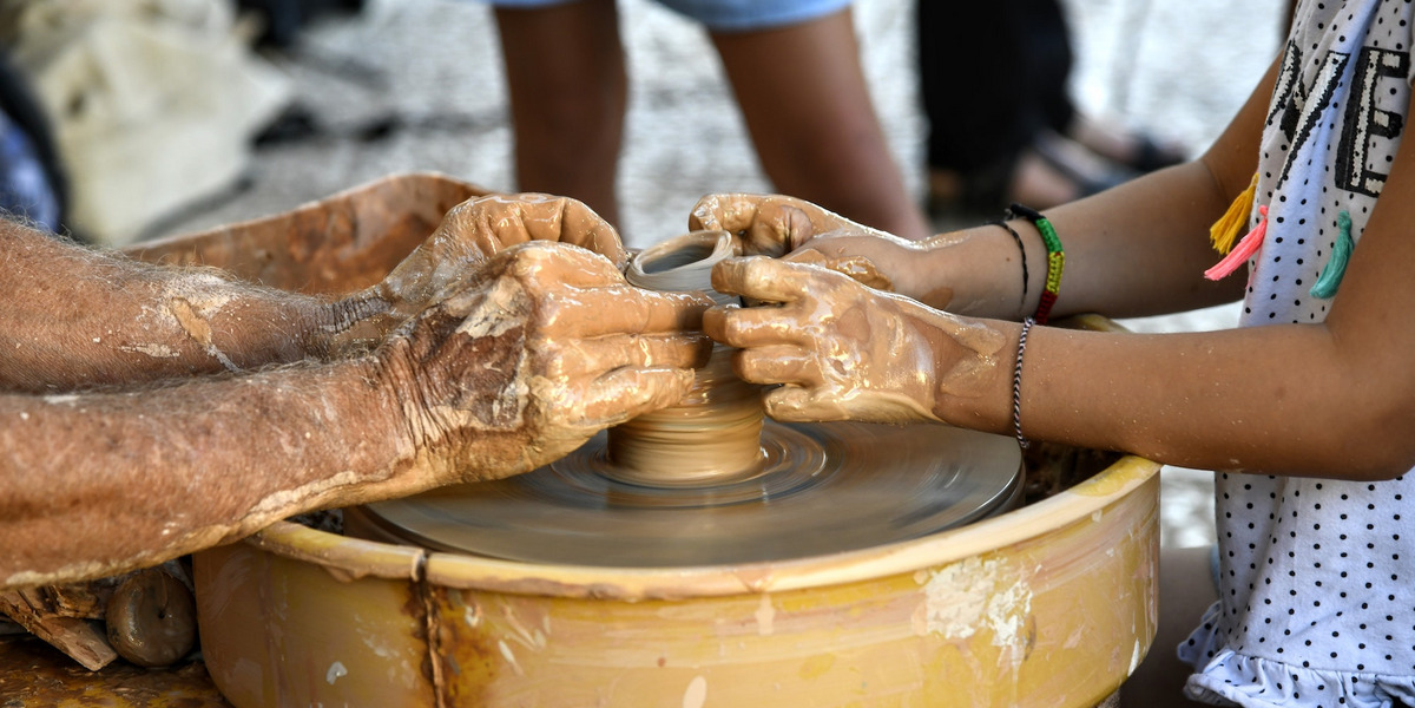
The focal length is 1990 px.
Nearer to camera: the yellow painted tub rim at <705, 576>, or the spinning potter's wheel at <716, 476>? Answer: yellow painted tub rim
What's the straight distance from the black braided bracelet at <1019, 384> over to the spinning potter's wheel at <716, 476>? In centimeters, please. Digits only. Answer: 16.2
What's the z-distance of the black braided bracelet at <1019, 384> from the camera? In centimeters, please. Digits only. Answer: 89.6
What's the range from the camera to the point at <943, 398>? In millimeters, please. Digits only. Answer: 908
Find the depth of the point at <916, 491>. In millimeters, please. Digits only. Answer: 949
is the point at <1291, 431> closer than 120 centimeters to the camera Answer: yes
